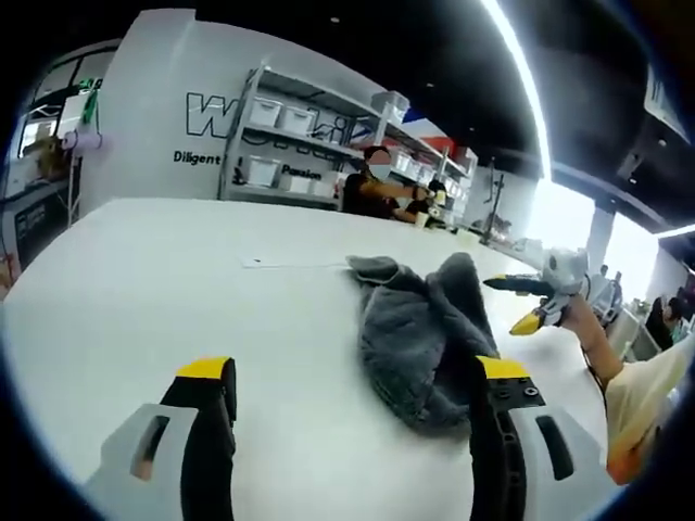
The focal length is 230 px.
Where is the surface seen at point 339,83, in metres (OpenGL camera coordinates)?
(-0.163, 2.377, -2.415)

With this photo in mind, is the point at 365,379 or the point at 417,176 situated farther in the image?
the point at 417,176

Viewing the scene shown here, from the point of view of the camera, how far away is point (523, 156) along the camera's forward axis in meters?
3.725

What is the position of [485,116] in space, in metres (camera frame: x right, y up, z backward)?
(2.288, 2.441, -2.849)

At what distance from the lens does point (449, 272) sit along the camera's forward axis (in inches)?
10.03

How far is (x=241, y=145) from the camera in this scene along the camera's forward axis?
6.798ft

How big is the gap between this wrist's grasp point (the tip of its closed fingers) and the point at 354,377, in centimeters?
8.1

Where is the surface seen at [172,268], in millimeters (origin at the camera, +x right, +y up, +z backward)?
(-256, -12, -255)

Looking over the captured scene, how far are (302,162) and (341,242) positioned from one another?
7.903ft

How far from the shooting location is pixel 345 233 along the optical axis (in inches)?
28.08

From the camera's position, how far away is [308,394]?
15.5 centimetres

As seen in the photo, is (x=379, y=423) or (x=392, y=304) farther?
(x=392, y=304)

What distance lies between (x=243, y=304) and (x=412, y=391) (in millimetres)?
200

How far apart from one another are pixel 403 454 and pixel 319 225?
70.3cm

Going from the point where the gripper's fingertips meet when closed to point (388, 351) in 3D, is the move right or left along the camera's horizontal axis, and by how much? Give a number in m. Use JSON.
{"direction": "right", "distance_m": 0.033}

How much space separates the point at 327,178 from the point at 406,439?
2618 mm

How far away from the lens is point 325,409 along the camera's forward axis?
0.144 meters

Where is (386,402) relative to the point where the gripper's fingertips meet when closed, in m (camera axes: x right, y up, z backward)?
(0.031, -0.065, -0.036)

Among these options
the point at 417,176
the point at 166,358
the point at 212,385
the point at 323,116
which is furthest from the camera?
the point at 417,176

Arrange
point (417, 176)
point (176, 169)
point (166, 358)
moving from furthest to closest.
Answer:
point (417, 176) → point (176, 169) → point (166, 358)

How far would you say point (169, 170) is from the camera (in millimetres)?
1656

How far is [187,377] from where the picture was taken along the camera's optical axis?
7.3 centimetres

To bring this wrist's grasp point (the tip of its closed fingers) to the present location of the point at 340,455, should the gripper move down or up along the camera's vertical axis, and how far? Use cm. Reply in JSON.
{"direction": "down", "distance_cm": 7.6}

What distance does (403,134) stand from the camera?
109.91 inches

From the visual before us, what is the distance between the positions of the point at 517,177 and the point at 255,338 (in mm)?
6765

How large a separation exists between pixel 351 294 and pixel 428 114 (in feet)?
14.812

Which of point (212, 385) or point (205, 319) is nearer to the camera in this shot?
point (212, 385)
